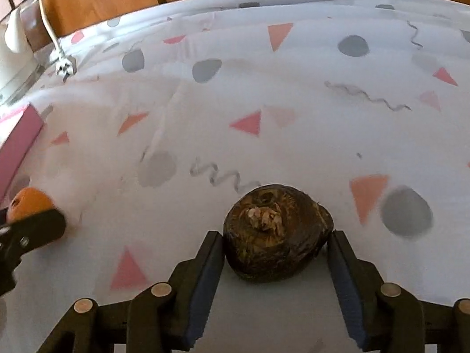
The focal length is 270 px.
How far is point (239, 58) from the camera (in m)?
0.239
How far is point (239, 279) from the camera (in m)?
0.117
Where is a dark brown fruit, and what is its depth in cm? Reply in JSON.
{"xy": [276, 239], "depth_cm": 10.2}
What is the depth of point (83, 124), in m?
0.210
